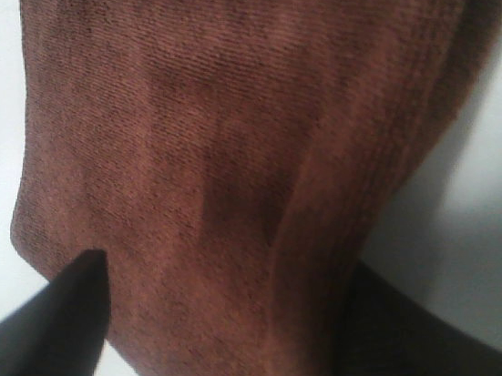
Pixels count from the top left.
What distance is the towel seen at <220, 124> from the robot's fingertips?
Looks like 41 mm.
